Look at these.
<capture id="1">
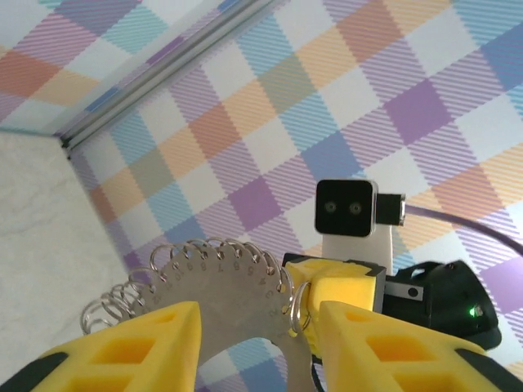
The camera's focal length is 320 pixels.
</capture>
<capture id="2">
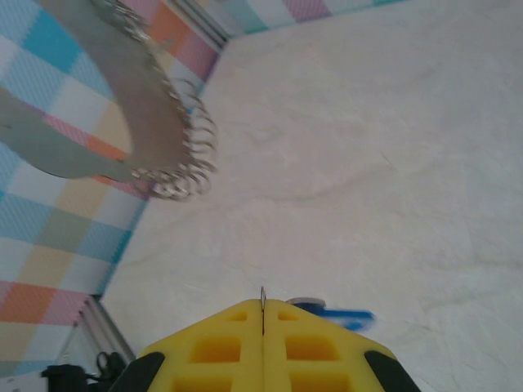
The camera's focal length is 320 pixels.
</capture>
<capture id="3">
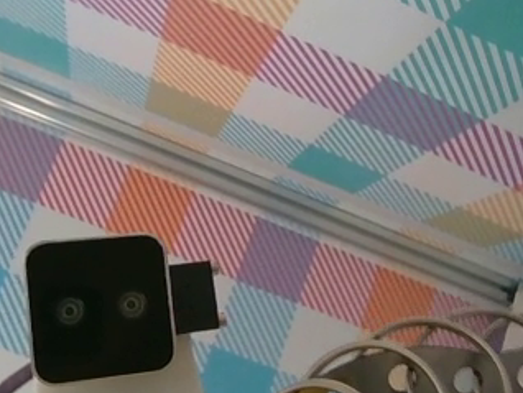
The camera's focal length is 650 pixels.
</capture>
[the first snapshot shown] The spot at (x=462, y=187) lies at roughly 56.8 centimetres from the camera.
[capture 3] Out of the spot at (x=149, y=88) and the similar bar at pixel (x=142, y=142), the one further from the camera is the similar bar at pixel (x=142, y=142).
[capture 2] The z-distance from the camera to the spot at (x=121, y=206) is 78.0 centimetres.
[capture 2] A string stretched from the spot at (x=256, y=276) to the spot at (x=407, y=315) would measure 21.0 centimetres.
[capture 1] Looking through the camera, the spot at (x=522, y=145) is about 53.8 centimetres away.
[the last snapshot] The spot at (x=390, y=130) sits 59.3 centimetres from the camera.
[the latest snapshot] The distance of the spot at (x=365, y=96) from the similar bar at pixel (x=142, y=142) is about 33.9 centimetres.
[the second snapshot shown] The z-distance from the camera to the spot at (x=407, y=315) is 32.1 centimetres.
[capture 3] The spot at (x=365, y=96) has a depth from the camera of 54.9 centimetres.
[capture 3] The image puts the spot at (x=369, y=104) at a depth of 56.0 centimetres.
